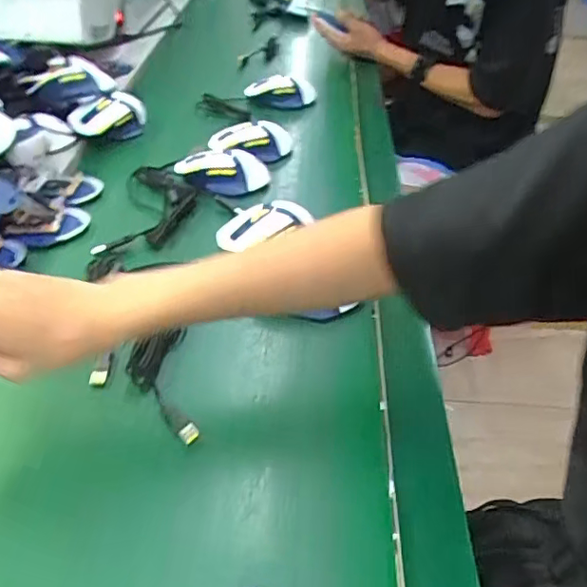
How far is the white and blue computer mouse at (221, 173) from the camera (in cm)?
71.8
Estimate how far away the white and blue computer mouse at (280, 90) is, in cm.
93.1
